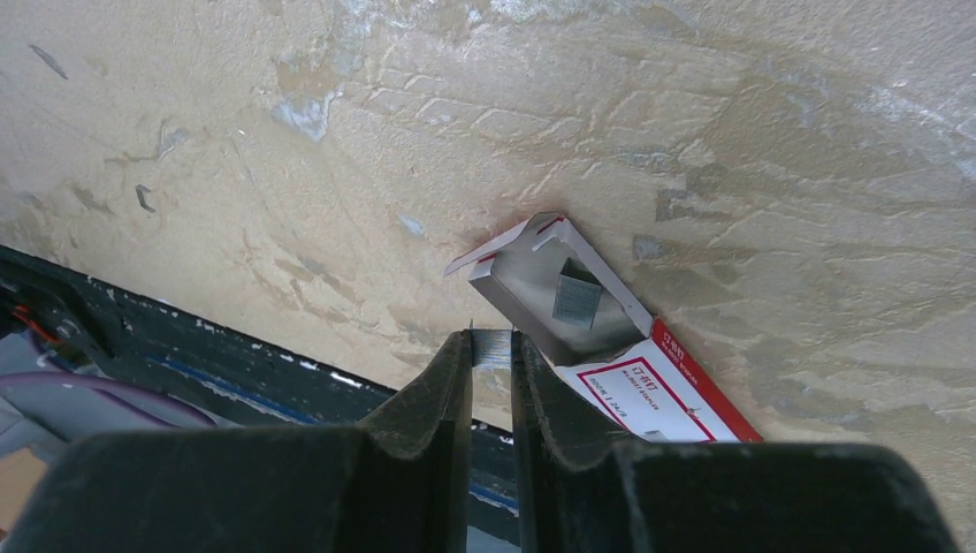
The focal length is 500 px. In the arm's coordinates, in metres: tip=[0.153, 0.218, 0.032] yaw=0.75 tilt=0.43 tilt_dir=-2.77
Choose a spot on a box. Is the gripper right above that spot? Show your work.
Box: at (543, 277)
Going straight down, the gripper lands at: (525, 312)
Error right in the picture ≈ 0.005 m
Error up in the picture ≈ 0.016 m
Picture right, in the arm's axes = (cos(yaw), sin(yaw)) = (cos(0.75), sin(0.75)) = (0.732, 0.682)
Picture up, in the arm's axes = (-sin(yaw), cos(yaw)) = (-0.682, 0.732)
Move = error right × picture right + error up × picture up = 0.005 × (0.732, 0.682) + 0.016 × (-0.682, 0.732) = (-0.007, 0.015) m
Target = tip + move = (0.153, 0.218) + (-0.007, 0.015) = (0.146, 0.233) m
Length of the move = √((-0.007)² + 0.015²) = 0.017 m
Lined up (within 0.02 m)? 0.017 < 0.02, so yes
